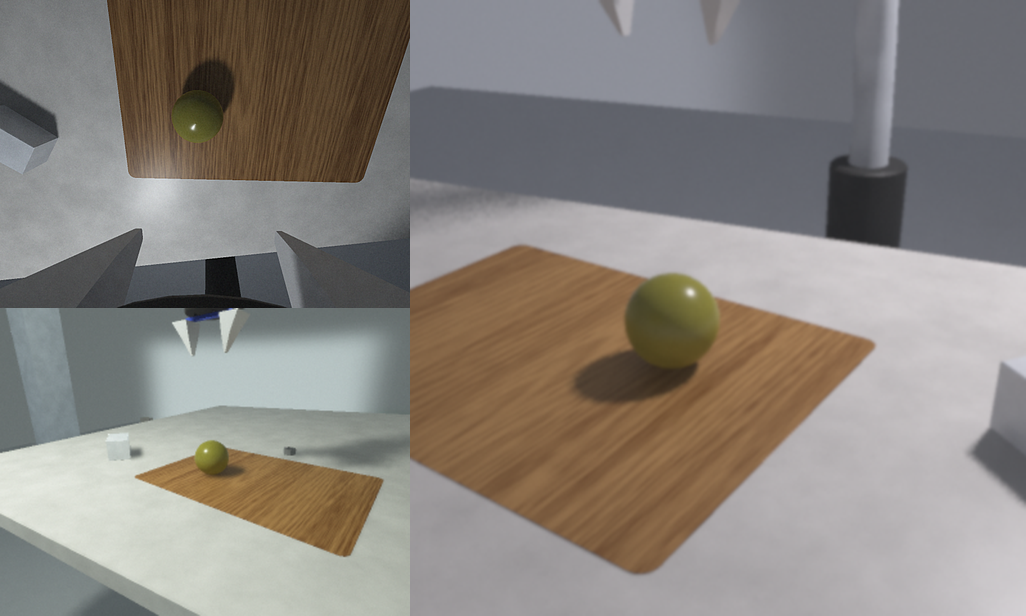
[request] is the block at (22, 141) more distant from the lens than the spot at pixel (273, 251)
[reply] no
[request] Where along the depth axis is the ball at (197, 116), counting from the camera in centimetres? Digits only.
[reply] 22.1
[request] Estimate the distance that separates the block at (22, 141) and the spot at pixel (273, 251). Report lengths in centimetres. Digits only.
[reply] 41.5
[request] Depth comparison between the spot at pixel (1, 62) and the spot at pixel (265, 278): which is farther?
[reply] spot at pixel (265, 278)
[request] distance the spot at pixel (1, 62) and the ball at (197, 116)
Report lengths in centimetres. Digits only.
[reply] 26.8
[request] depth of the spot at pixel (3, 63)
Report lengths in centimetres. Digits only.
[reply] 26.3
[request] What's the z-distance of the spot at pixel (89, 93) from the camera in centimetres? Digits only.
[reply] 27.5
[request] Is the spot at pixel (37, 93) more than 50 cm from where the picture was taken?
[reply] no
